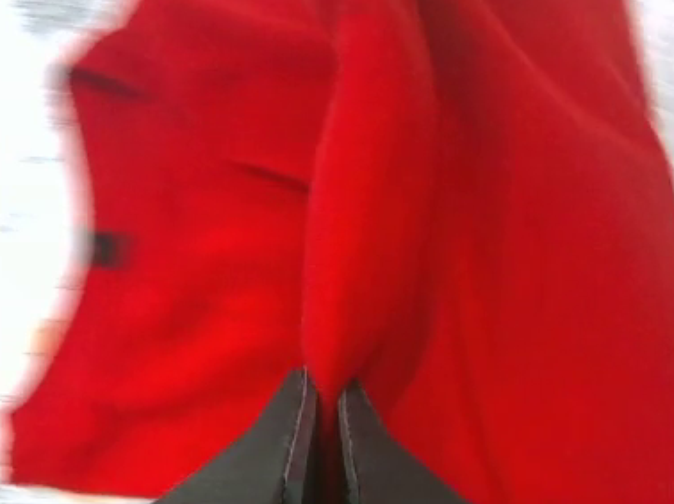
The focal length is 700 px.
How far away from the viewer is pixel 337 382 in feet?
0.432

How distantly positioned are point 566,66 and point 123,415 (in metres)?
0.202

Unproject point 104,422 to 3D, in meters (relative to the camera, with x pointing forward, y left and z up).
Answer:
(0.270, 0.092, -0.068)

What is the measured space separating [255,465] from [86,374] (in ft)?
0.694

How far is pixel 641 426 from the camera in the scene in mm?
201

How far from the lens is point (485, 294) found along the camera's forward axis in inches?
7.98

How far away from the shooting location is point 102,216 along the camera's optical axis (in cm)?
30.8

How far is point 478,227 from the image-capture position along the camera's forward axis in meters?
0.205

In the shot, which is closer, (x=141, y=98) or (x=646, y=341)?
(x=646, y=341)

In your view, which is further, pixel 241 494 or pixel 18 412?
pixel 18 412

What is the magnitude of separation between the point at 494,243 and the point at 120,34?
0.702 ft

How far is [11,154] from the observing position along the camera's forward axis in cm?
33.6

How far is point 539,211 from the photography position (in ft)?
0.679

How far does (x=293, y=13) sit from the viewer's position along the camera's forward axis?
0.305m

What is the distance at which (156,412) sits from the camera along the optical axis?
267 millimetres

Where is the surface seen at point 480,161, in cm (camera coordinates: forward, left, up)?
(20.6, -4.2, 2.6)

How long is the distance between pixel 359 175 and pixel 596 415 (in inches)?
4.29

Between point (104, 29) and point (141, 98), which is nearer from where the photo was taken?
point (141, 98)

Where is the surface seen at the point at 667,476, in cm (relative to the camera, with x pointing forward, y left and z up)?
(19.9, -9.7, -6.6)

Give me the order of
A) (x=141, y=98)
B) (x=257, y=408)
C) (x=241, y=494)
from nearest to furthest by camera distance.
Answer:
(x=241, y=494) → (x=257, y=408) → (x=141, y=98)

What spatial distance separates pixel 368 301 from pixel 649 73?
188 mm

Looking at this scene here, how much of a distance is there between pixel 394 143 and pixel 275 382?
0.454 feet

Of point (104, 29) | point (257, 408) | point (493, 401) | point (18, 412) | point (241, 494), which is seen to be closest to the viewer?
point (241, 494)
